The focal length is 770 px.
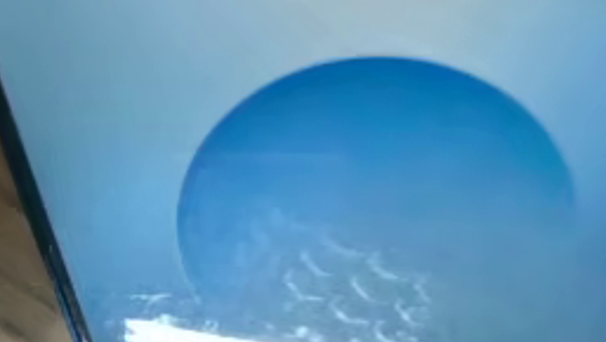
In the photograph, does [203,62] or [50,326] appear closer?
[203,62]

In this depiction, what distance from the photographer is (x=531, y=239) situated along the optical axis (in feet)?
0.293

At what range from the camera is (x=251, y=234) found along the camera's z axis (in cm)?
9.2

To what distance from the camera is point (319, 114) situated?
0.083 metres

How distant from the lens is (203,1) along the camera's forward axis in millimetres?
78

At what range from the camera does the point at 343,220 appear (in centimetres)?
9.0

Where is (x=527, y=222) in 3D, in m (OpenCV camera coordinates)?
(0.026, 0.006, 0.088)

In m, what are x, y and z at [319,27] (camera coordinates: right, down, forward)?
(0.002, -0.015, 0.078)

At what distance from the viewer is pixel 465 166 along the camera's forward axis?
85mm

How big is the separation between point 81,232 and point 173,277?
0.012m

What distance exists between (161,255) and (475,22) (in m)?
0.046

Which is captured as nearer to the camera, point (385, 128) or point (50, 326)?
point (385, 128)

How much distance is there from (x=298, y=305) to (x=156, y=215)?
2.1 centimetres

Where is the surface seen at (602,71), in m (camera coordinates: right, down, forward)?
(0.032, -0.010, 0.079)

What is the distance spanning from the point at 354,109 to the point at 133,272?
3.5 centimetres

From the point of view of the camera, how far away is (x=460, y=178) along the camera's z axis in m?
0.086

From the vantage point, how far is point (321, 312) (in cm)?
9.7

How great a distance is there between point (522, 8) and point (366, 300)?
0.040 m

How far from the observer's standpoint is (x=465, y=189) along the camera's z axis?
0.086 meters

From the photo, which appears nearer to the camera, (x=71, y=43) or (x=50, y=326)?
(x=71, y=43)

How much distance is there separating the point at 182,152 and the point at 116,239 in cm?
1.5
